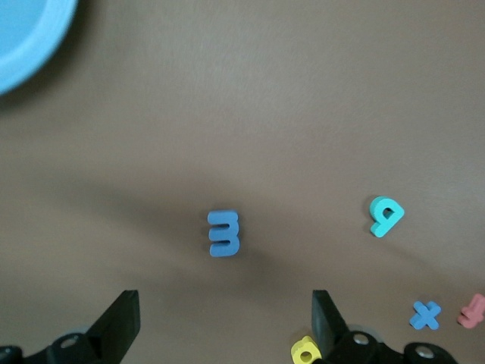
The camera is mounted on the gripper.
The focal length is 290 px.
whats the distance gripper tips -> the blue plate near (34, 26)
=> 207 mm
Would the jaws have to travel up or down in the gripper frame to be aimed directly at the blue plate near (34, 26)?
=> up
